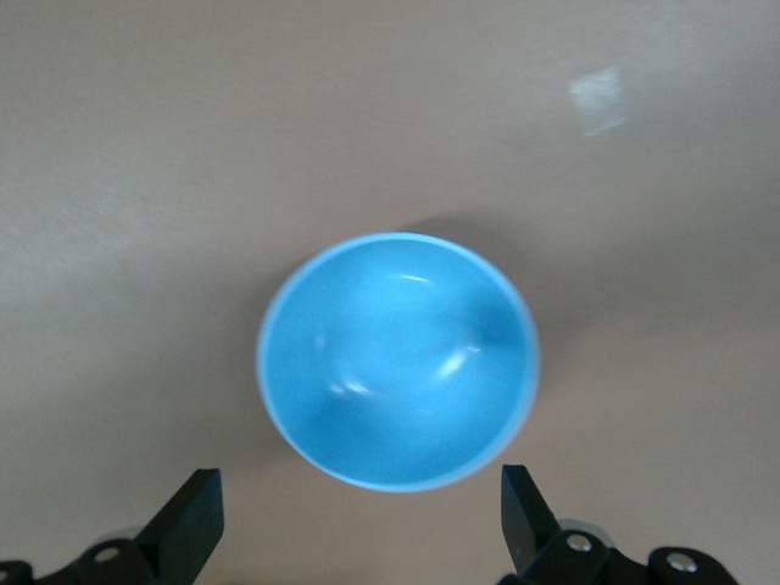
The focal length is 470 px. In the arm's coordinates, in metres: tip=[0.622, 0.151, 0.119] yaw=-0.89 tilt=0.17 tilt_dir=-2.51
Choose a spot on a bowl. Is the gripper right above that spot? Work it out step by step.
Bowl: pixel (399, 358)
Spot straight below the gripper: (377, 357)
Offset right in the image ~ 0.013 m
Offset up in the image ~ -0.001 m
Image right, in the arm's axes = (cos(yaw), sin(yaw)) = (cos(-0.89), sin(-0.89)) = (0.629, -0.777)
Image up, in the arm's axes = (-sin(yaw), cos(yaw)) = (0.777, 0.629)
Move = offset right * image right + offset up * image up = 0.013 * (0.629, -0.777) + (-0.001) * (0.777, 0.629) = (0.007, -0.011) m
Target = tip + move = (0.622, 0.151) + (0.007, -0.011) = (0.629, 0.140) m
Length of the move = sqrt(0.007**2 + (-0.011)**2) = 0.013 m
Lined up (within 0.02 m)? 0.013 < 0.02, so yes
